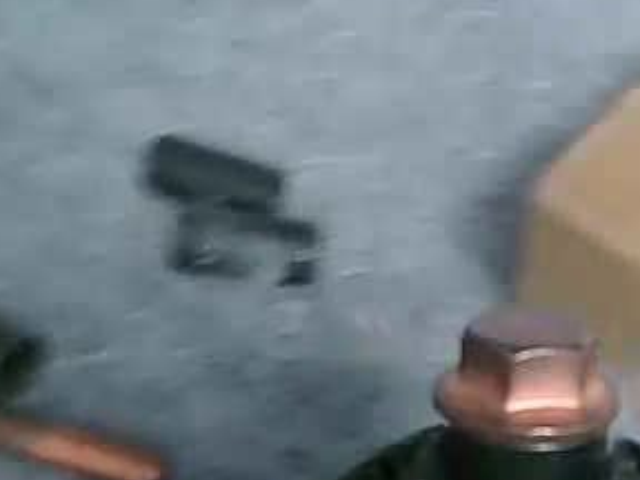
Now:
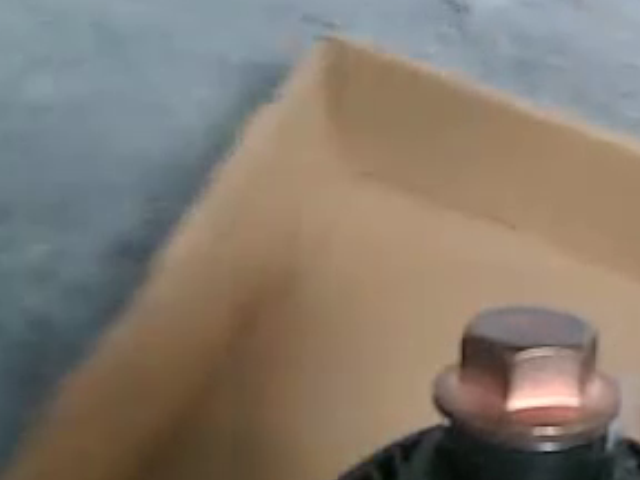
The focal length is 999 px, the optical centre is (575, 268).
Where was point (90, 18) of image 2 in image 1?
out of view
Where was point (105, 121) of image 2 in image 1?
[590, 22]
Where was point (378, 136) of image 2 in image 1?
out of view
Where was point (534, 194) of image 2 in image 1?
out of view
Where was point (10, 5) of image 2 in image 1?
out of view
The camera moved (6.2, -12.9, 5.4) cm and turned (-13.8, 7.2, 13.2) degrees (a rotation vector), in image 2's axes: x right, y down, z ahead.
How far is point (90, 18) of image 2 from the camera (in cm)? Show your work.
Match in image 1: out of view, so can't triangulate
Estimated depth ≈ 30.0 cm
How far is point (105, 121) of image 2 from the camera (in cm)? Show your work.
Match in image 1: (590, 22)
Lens distortion: small
With the camera's turn undone = (590, 22) rotated by (13.8, -7.2, -13.2) degrees = (367, -238)
Disparity in y = -238 - 121 = -359 px
Pixels from centre = -238 - 268 = -506 px
Depth = (focal length · move down - pixels from centre · move ahead) / disparity = (999 · (-12.9) - (-506) · 5.4) / (-359) = (-12887.1 - (-2732.4)) / (-359) = -10154.7 / (-359) = 28.3 cm
